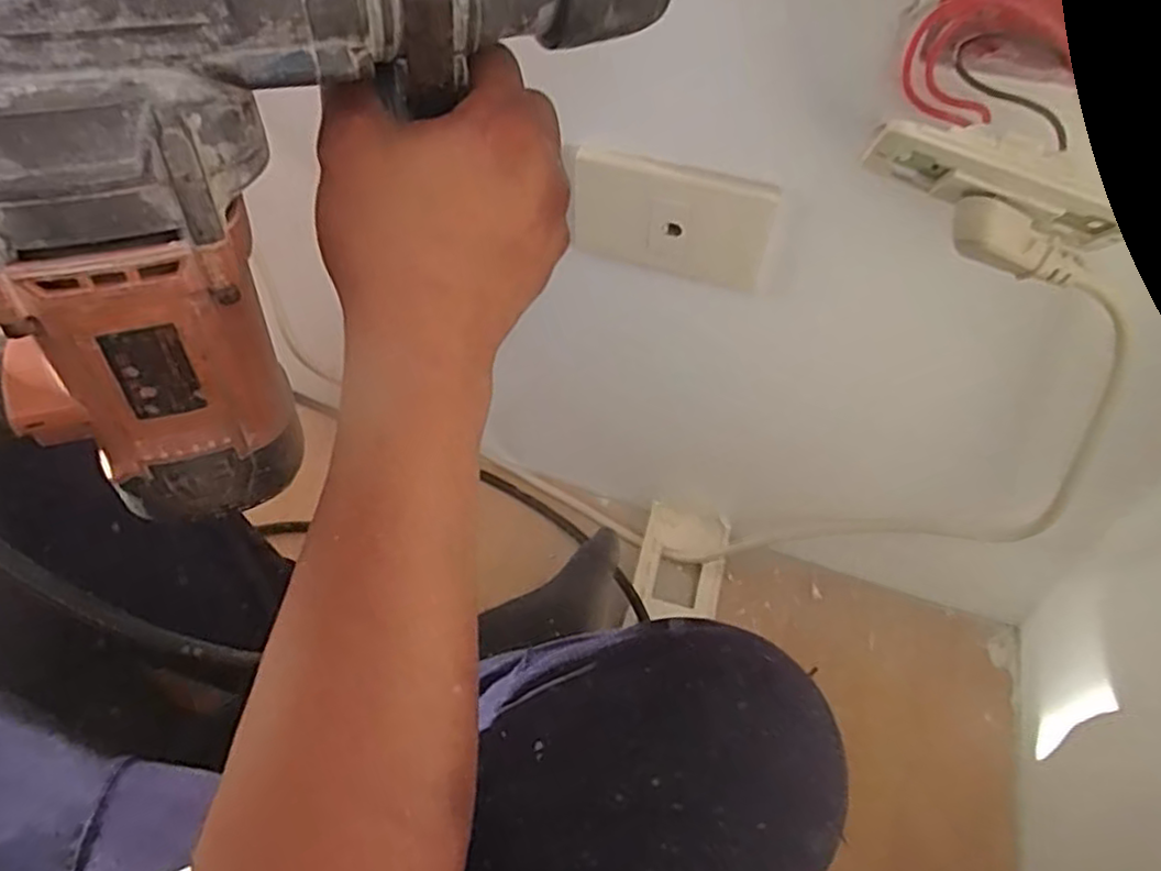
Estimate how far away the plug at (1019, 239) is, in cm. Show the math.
Edges: (953, 217), (1083, 269)
Physical span ≈ 6.0 cm
Apparent span = √((1083 − 953)² + (269 − 217)²) = 140 px
Focal length ≈ 730 px
Distance = focal length × physical span ÷ apparent span = 730 × 6.0 ÷ 140 = 31.3 cm
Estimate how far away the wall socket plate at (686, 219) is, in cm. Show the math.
Edges: (564, 163), (782, 214)
Physical span ≈ 13.6 cm
Apparent span = √((782 − 564)² + (214 − 163)²) = 224 px
Distance = focal length × physical span ÷ apparent span = 730 × 13.6 ÷ 224 = 44.3 cm
